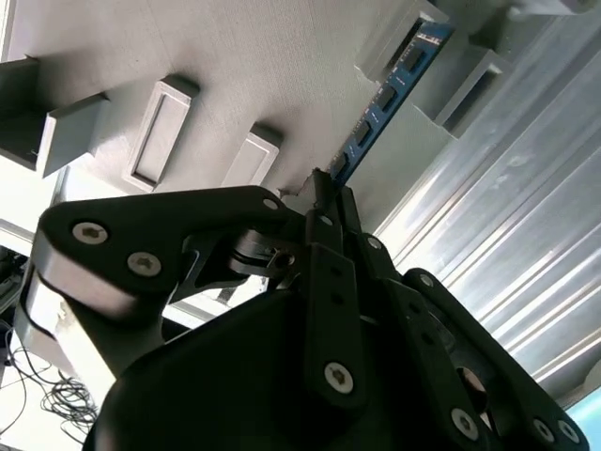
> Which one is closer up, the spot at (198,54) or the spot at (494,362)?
the spot at (494,362)
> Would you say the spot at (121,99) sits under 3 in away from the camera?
nope
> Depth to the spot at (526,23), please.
6.4 in
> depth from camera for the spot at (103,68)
7.0 in
